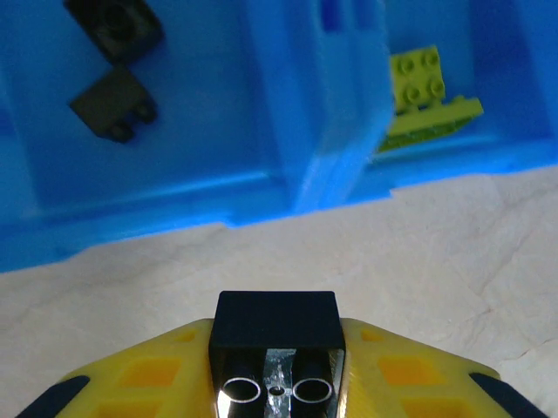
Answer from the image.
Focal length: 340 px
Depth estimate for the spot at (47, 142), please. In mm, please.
181
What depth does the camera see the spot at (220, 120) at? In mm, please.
197
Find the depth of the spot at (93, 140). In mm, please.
185
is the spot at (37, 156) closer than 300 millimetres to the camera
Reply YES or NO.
YES
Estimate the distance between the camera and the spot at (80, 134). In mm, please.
183
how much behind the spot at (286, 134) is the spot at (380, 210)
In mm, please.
83
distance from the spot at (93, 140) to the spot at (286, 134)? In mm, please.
110
